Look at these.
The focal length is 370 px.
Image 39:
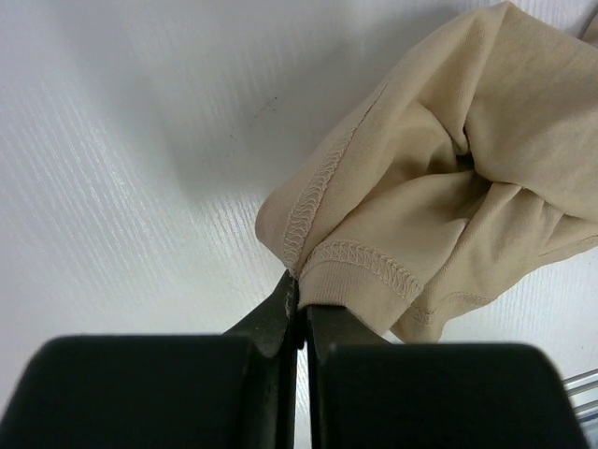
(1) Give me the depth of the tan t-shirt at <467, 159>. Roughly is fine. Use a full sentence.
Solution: The distance from the camera to the tan t-shirt at <467, 159> is 18cm.
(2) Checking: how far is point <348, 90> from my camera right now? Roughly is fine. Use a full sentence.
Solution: The camera sees point <348, 90> at a depth of 17cm.
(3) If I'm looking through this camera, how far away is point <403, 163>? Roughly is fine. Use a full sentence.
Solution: The depth at point <403, 163> is 17cm.
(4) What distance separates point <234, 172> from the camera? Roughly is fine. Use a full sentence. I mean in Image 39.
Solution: The z-distance from the camera to point <234, 172> is 18cm.
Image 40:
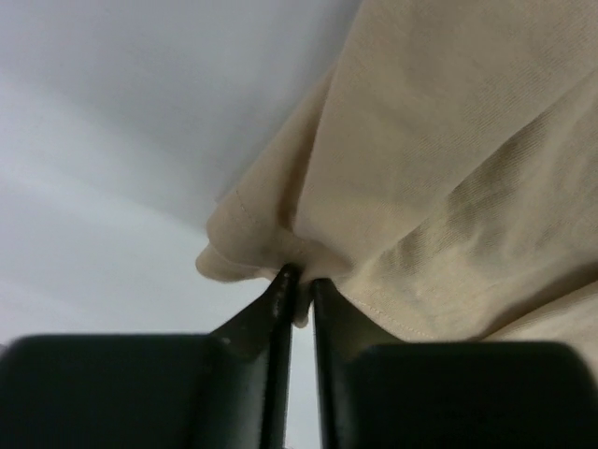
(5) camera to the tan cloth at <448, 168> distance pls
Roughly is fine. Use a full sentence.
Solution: The camera is separated from the tan cloth at <448, 168> by 11cm.
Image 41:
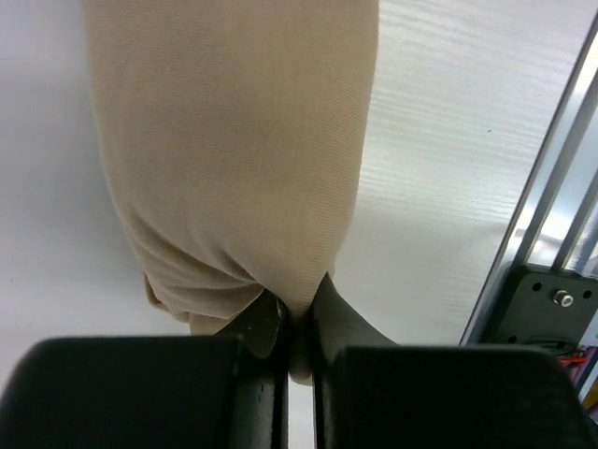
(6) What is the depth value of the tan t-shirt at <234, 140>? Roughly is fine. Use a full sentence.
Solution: The camera's distance to the tan t-shirt at <234, 140> comes out to 12cm.
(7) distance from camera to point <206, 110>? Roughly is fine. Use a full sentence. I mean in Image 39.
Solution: The depth of point <206, 110> is 16cm.
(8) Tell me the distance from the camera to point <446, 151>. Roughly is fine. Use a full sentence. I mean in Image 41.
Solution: From where the picture was taken, point <446, 151> is about 20cm away.
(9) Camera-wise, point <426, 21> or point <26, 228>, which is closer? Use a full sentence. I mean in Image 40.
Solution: Measured from the camera, the closer of point <426, 21> and point <26, 228> is point <426, 21>.
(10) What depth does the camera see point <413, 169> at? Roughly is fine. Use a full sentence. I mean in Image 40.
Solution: The depth of point <413, 169> is 11cm.
